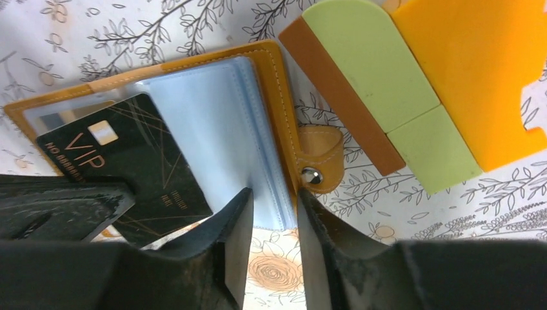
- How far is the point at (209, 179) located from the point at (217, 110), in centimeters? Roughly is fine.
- ~5 centimeters
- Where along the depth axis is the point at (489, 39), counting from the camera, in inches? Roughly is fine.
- ~3 inches
